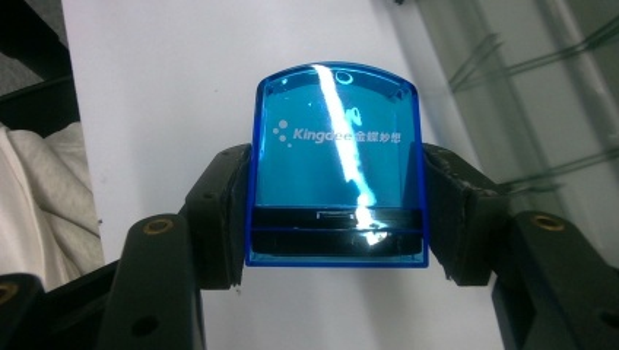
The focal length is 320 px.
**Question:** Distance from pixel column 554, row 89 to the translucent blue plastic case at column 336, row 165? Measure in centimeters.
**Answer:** 12.1 centimeters.

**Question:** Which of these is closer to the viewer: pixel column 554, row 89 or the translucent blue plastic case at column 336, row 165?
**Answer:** The translucent blue plastic case at column 336, row 165.

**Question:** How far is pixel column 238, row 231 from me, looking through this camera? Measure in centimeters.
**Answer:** 7.6 centimeters.

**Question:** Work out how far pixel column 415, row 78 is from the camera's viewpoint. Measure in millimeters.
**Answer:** 144 millimeters.

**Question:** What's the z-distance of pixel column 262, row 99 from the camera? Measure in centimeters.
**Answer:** 8.3 centimeters.

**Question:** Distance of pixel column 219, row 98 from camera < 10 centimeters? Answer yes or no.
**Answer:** No.

